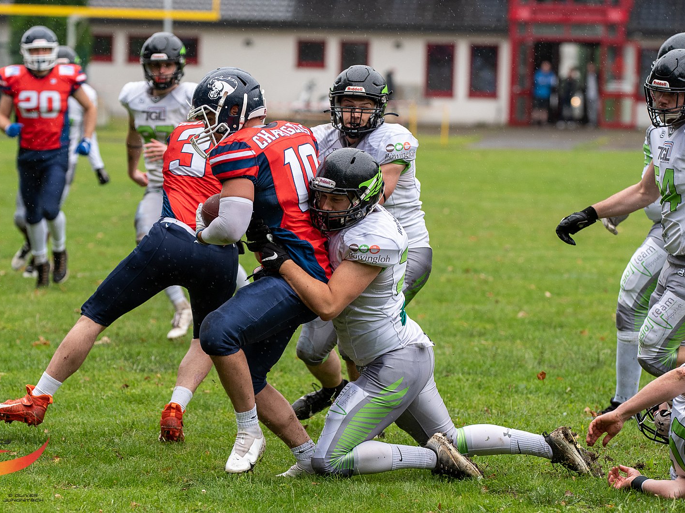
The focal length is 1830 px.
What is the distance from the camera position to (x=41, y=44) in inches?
656

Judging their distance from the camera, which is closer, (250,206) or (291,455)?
(250,206)

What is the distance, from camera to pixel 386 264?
7.86 m

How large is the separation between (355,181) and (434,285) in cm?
1062

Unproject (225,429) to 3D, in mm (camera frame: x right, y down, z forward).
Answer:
(-643, 956, 10083)

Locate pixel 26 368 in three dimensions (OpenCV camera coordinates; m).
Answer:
(-2.09, 0.74, 12.06)

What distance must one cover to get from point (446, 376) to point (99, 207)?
55.8 ft

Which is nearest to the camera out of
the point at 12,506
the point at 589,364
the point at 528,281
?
the point at 12,506

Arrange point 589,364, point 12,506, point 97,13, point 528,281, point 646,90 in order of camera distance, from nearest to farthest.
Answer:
point 12,506, point 646,90, point 589,364, point 528,281, point 97,13

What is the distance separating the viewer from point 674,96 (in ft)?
29.1

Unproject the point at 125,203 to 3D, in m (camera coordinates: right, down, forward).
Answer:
(-3.49, -0.85, 29.37)

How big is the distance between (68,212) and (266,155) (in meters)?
19.7

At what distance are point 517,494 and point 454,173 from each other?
31234 millimetres

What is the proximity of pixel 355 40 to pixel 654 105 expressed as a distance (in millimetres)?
56386

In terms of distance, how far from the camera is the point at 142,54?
13.2m

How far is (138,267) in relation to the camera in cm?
907

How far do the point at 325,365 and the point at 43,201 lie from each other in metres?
6.91

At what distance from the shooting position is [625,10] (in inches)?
2474

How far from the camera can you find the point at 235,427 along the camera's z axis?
10.1 metres

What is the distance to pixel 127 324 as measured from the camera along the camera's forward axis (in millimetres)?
14827

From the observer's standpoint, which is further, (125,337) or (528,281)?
(528,281)

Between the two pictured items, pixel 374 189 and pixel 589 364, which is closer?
pixel 374 189

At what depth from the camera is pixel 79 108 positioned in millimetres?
20719
